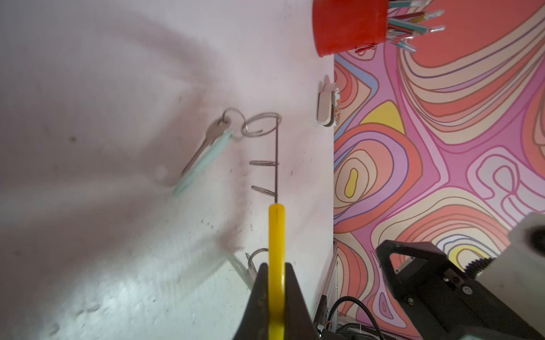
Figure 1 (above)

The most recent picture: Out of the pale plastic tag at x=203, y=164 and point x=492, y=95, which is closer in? the pale plastic tag at x=203, y=164
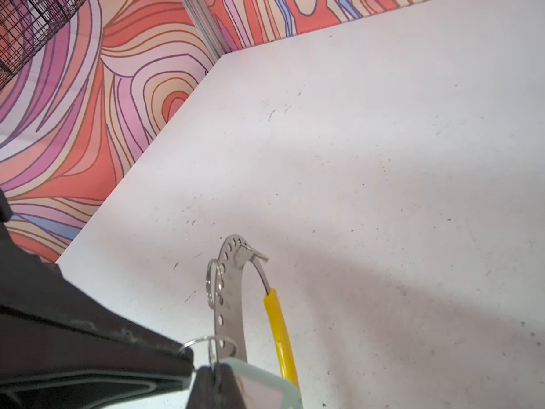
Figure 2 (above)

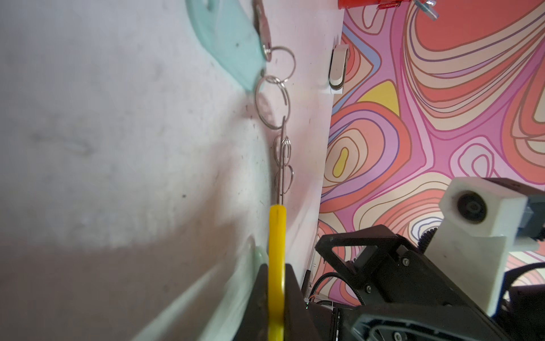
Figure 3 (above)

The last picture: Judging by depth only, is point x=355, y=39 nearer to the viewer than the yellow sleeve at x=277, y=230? no
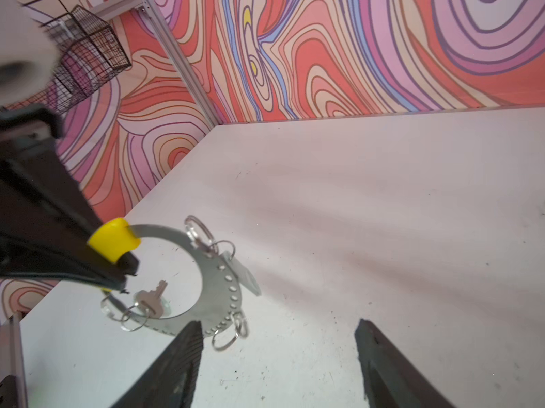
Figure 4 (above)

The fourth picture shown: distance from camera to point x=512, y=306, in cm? approx. 20.4 centimeters
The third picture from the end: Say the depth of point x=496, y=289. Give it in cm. approx. 22.7 centimeters
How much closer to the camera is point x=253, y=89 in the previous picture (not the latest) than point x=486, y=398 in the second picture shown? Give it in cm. 10.7 centimeters
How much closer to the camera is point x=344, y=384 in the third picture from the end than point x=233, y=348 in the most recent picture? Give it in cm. 6.2 centimeters
